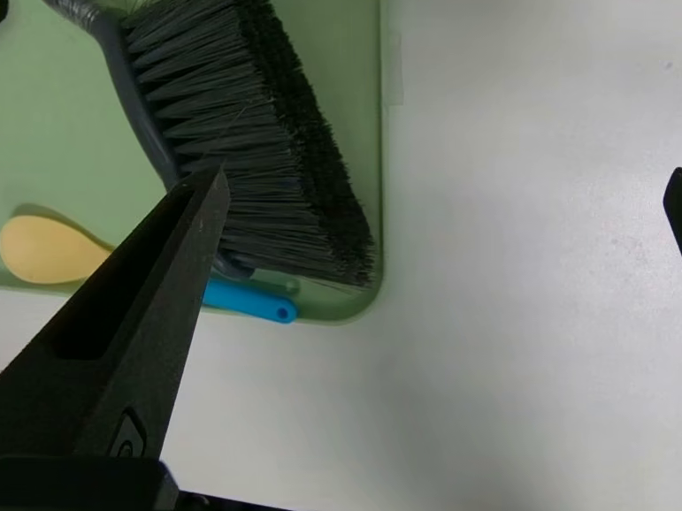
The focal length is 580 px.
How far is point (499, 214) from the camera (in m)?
0.276
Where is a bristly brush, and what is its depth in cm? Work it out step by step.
Position in the image: (203, 61)
Edges: (126, 114), (274, 11)
Apparent size = sqrt((274 - 126)**2 + (114 - 11)**2) = 180 px
Real size ~ 7.9 cm
Distance = focal length * real size / apparent size = 580 * 7.9 / 180 = 25.5 cm
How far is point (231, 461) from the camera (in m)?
0.352
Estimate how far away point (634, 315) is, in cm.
27.5
